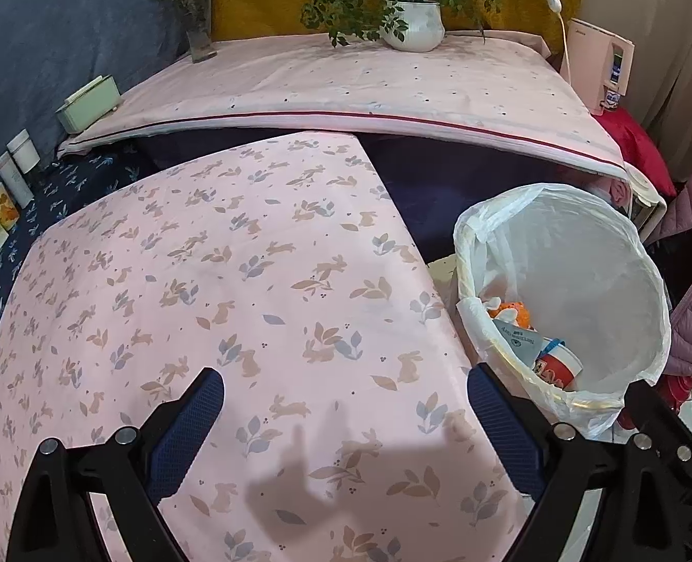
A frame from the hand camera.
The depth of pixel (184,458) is 7.5 cm.
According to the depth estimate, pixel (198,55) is 83.2 cm from the camera.
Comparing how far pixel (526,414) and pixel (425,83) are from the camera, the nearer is pixel (526,414).
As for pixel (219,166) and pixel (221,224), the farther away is pixel (219,166).
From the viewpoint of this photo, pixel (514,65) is 56.4 cm away.
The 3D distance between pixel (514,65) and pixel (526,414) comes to 83.3 cm.
